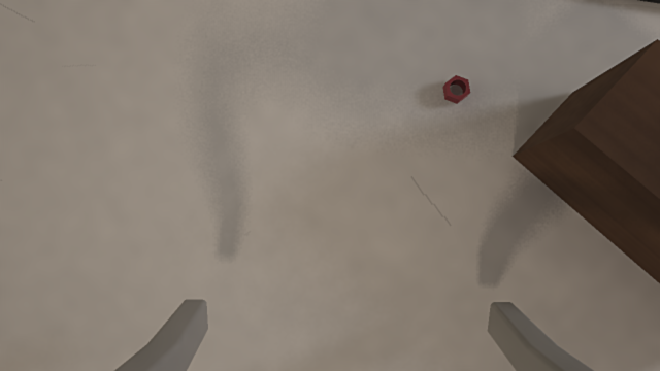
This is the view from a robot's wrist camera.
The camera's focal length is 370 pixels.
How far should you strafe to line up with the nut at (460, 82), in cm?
Right 5.0 cm

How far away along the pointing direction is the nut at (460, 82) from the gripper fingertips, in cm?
4.5 cm

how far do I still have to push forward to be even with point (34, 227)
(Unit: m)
0.043 m

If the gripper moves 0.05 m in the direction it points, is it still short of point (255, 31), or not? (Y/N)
Y

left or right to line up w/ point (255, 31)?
Left

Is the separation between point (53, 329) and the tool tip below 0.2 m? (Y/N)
Y

